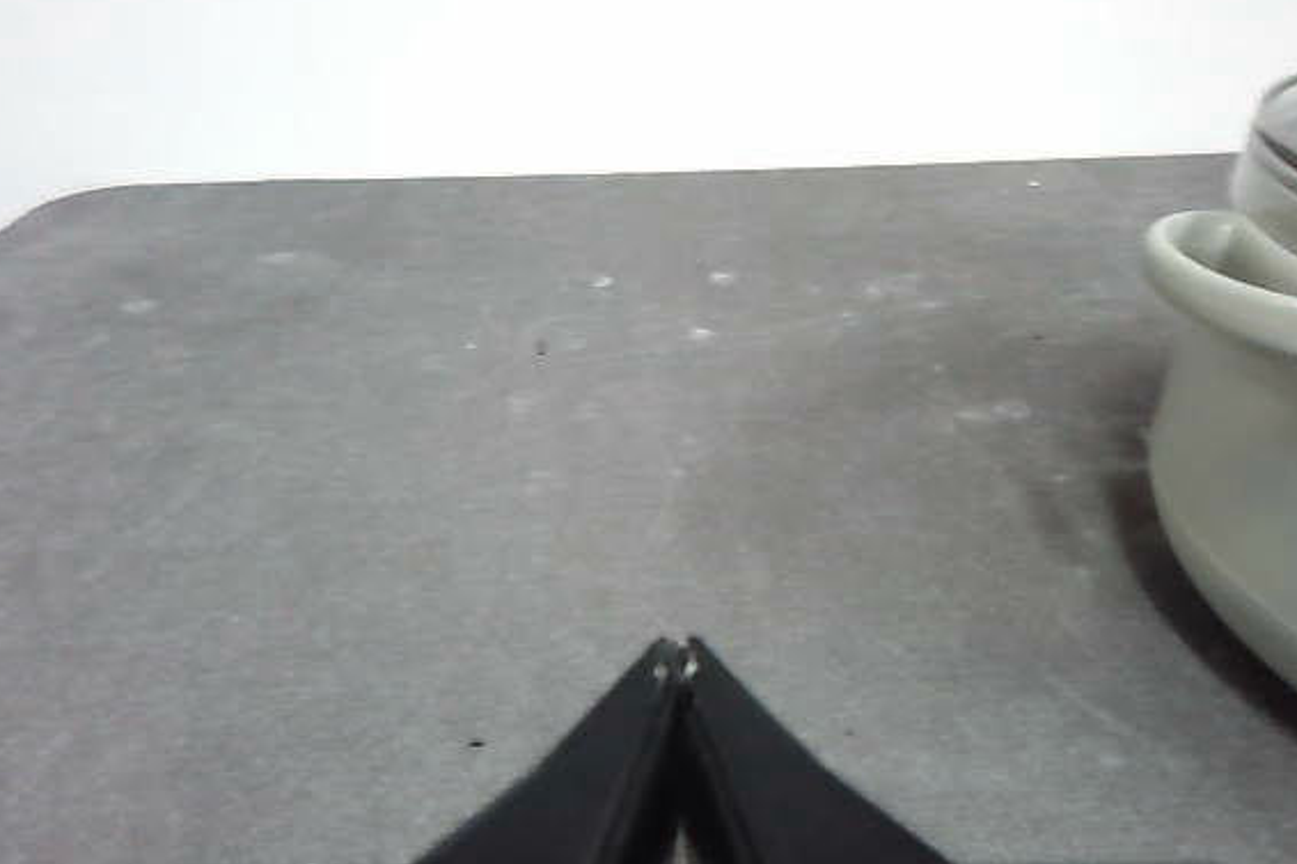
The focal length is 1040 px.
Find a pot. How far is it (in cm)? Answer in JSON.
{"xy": [1277, 484], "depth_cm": 26.0}
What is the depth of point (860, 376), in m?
0.467
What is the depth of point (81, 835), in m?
0.262
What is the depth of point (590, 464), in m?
0.407
